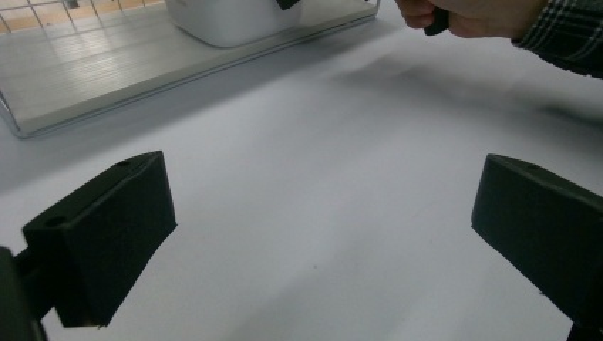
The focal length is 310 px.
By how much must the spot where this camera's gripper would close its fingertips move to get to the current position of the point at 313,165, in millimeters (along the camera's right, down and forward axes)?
(-2, -6, 100)

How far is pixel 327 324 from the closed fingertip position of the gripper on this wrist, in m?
0.075

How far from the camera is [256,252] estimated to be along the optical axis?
0.164m

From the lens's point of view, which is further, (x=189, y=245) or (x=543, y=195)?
(x=189, y=245)

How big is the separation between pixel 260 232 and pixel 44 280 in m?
0.119

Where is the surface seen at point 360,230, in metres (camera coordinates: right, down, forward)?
(0.034, 0.035, 0.177)

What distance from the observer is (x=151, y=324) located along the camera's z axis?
0.136 m

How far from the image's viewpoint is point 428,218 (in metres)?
0.187

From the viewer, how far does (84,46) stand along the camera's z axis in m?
0.279

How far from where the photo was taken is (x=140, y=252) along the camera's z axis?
0.244ft

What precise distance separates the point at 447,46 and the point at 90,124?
14.60 inches

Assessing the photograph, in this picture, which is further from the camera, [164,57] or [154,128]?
[164,57]

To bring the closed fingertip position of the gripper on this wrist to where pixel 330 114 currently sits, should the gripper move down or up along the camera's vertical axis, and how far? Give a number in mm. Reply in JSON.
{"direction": "up", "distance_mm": 48}

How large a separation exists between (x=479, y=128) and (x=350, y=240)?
162mm

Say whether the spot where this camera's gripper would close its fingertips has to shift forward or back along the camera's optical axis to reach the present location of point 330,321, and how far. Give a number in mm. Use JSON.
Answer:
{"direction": "forward", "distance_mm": 30}

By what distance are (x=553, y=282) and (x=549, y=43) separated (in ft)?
0.833

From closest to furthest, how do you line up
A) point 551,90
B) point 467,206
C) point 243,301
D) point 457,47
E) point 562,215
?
point 562,215, point 243,301, point 467,206, point 551,90, point 457,47

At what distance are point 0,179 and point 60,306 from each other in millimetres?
187

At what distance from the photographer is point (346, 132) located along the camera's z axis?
0.238 meters

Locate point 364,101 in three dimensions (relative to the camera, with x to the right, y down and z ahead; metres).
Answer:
(0.055, -0.060, 0.269)

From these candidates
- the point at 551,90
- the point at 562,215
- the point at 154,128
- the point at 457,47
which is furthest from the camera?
the point at 457,47

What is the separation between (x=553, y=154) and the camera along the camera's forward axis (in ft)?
0.777

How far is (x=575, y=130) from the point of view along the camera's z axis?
0.859 ft

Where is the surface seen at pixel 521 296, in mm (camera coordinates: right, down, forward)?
(112, 64, 156)

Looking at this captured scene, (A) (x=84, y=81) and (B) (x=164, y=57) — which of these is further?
(B) (x=164, y=57)

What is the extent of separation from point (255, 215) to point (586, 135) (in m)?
0.282

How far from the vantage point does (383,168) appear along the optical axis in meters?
0.214
